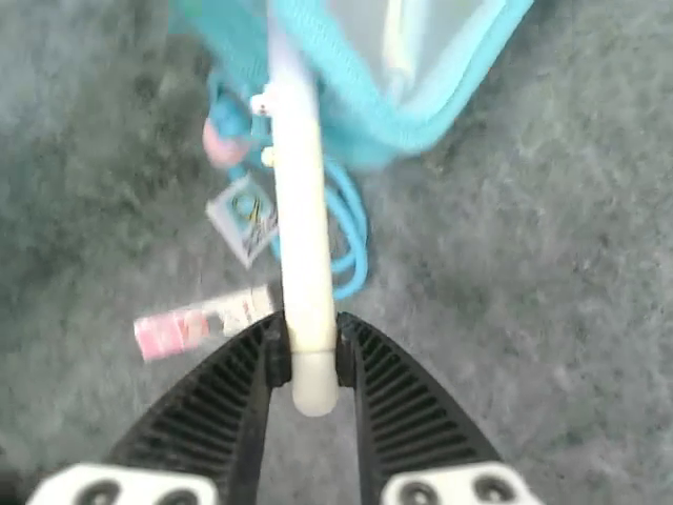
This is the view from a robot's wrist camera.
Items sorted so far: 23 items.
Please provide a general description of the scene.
A black gripper holds a long, white, pen-like object above a mottled grey surface. A light-blue item resembling a pouch lies at the top, with a blue cord and a small square tag near it. A small pink and white object rests on the surface to the left.

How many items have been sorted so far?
A total of 23 items have been sorted so far.

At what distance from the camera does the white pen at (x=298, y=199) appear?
About 12.7 cm

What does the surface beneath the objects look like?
The surface is grey with a mottled appearance.

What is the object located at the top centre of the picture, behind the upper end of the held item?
It is a light-blue item with a pale inner area, resembling a pouch.

